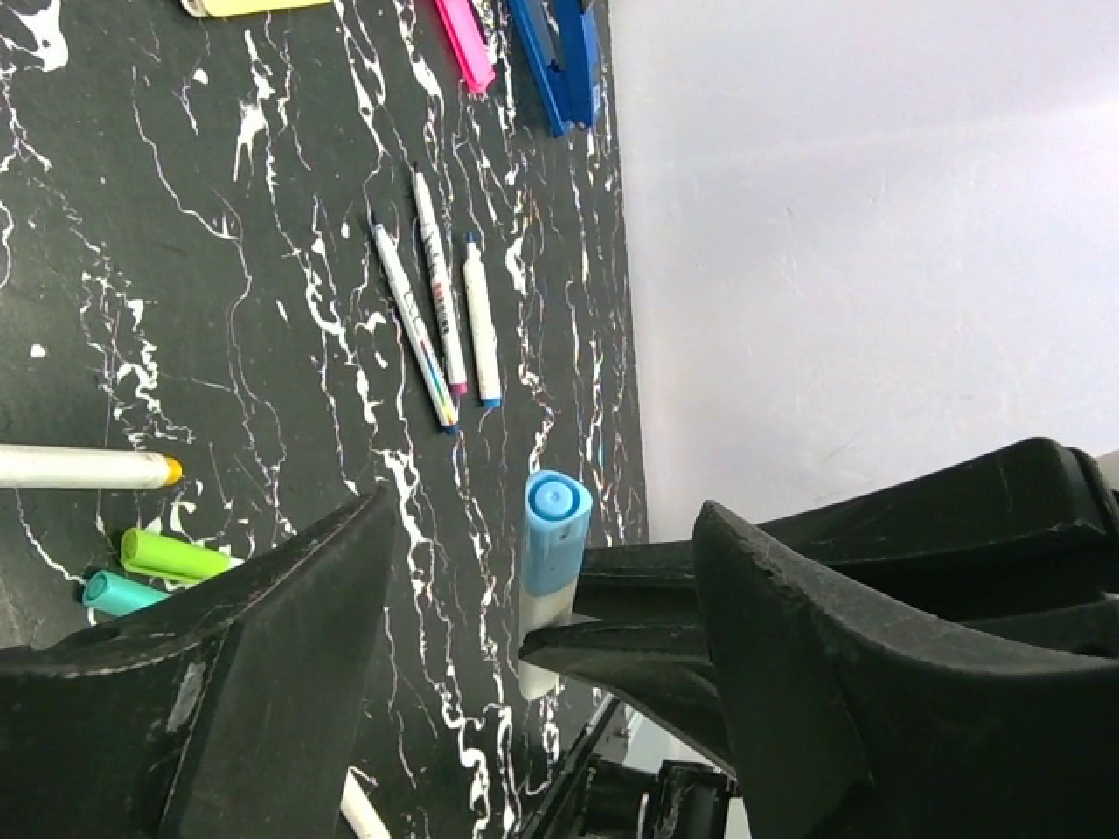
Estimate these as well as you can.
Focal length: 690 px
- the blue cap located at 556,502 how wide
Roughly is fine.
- 1 centimeter
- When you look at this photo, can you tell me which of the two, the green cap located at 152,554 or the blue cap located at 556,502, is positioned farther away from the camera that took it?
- the green cap
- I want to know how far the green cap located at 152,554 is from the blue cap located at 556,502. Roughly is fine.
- 19 centimeters
